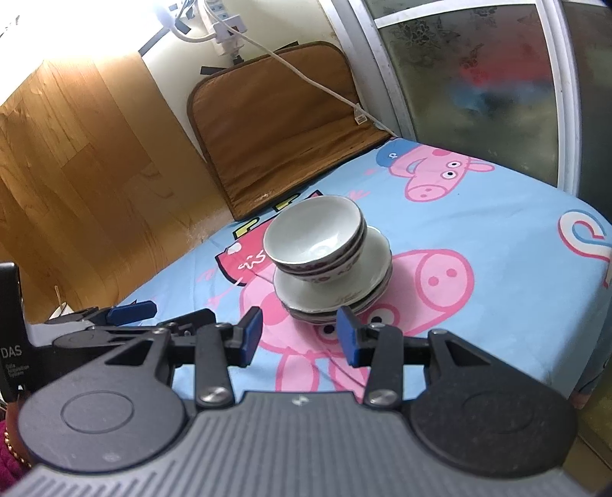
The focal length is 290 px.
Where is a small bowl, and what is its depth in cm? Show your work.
Pixel: (317, 230)
Edge pixels: (267, 254), (361, 212)
Size in pixels = sqrt((361 - 267)^2 + (254 - 212)^2) = 103 px
Actual size ≈ 9.0 cm
Depth = focal length * actual size / size in pixels = 290 * 9.0 / 103 = 25.3 cm
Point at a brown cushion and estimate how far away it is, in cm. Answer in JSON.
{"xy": [266, 130], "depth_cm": 56.5}
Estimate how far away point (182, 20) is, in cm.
41.1
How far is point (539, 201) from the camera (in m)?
0.243
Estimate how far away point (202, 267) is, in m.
0.470
